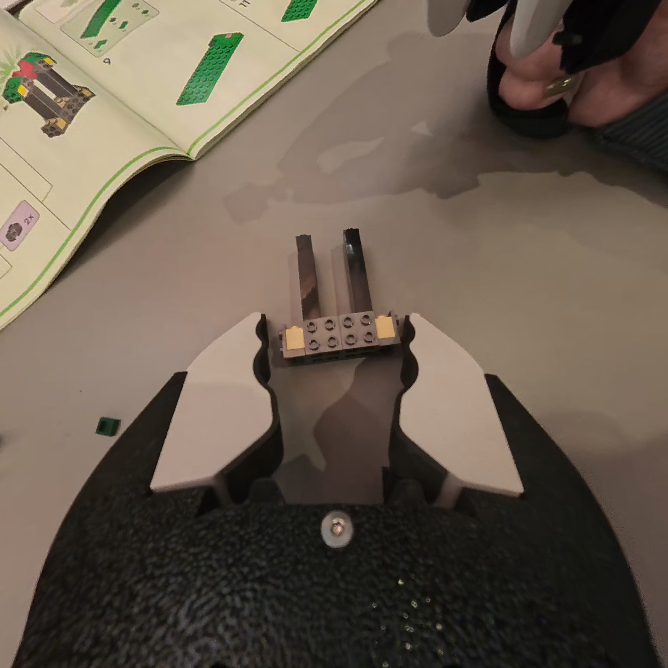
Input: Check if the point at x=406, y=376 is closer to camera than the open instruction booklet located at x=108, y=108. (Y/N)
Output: Y
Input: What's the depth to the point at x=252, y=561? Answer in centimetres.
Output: Roughly 4.6 cm from the viewpoint.
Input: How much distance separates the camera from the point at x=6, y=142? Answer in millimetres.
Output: About 159 mm from the camera.
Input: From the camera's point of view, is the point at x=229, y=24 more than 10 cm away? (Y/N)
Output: Y
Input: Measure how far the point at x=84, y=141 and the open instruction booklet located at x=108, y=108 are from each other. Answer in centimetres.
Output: My estimate is 2.6 cm.
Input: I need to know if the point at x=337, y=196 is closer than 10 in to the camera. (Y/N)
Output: Y
